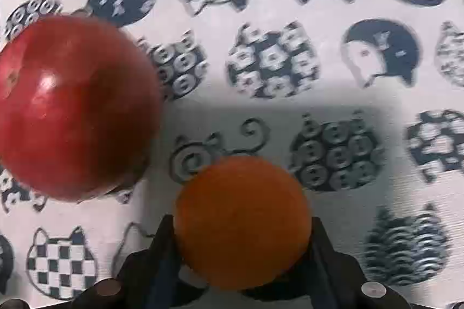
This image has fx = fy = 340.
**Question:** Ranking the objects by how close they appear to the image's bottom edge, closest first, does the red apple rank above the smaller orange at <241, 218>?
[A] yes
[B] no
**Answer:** B

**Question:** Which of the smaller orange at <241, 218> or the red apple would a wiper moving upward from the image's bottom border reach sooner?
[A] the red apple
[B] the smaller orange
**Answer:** B

